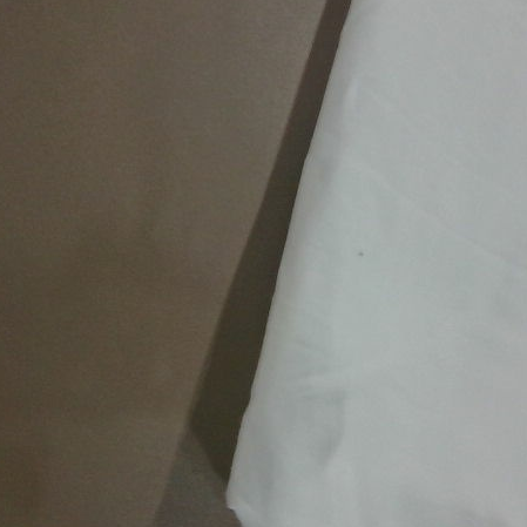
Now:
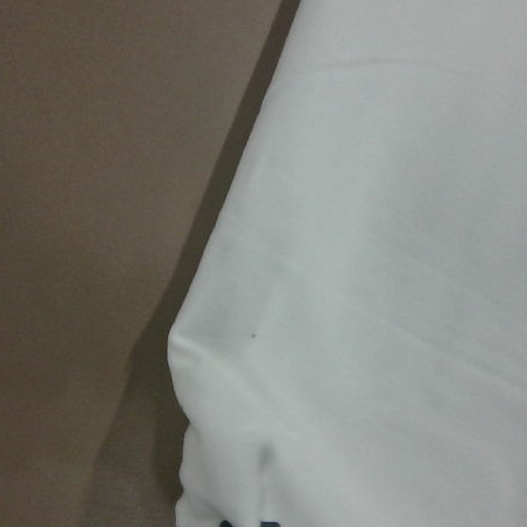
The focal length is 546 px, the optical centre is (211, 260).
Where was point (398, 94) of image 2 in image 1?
[471, 16]
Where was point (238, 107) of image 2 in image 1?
[328, 28]
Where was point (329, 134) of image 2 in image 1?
[412, 55]
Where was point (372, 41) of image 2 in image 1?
out of view
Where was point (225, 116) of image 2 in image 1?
[317, 37]
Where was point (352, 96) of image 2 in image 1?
[431, 18]
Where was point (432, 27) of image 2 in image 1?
out of view
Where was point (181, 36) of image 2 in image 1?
out of view
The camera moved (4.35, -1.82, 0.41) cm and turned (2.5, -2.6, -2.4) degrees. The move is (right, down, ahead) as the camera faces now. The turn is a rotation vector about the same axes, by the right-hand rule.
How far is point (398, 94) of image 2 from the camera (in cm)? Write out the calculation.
Same point in image 1: (471, 16)
Lens distortion: small
Corrected for the turn = (471, 16) rotated by (-2.5, 2.6, 2.4) degrees = (507, 50)
Shift in x = 507 - 398 = 109 px
Pixels from centre = 507 - 211 = 296 px
Depth = (focal length × move right - pixels from centre × move ahead) / shift = (546 × 4.35 - 296 × 0.41) / 109 = (2375.1 - 121.36) / 109 = 2253.74 / 109 = 20.7 cm
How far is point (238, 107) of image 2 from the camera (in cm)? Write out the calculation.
Same point in image 1: (328, 28)
Lens distortion: small
Corrected for the turn = (328, 28) rotated by (-2.5, 2.6, 2.4) degrees = (361, 59)
Shift in x = 361 - 238 = 123 px
Pixels from centre = 361 - 211 = 150 px
Depth = (focal length × move right - pixels from centre × move ahead) / shift = (546 × 4.35 - 150 × 0.41) / 123 = (2375.1 - 61.5) / 123 = 2313.6 / 123 = 18.8 cm
